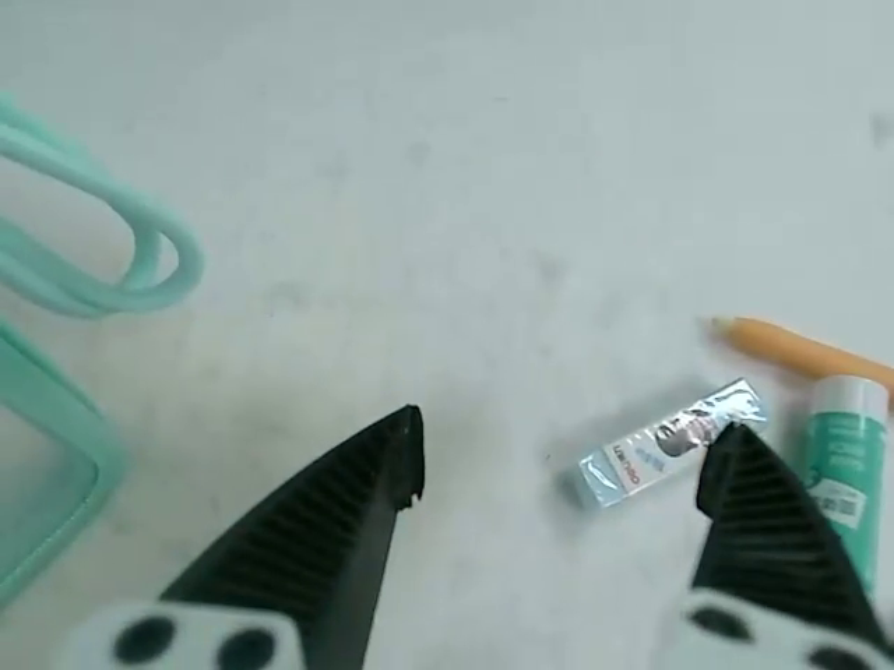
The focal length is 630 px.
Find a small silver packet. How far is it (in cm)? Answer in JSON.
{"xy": [660, 450], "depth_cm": 19.3}
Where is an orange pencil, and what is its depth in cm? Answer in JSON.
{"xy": [764, 341], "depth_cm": 21.0}
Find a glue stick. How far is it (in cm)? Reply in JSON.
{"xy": [848, 405], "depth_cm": 19.1}
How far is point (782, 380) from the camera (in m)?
0.21
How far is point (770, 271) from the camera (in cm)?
22.6
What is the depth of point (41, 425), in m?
0.19
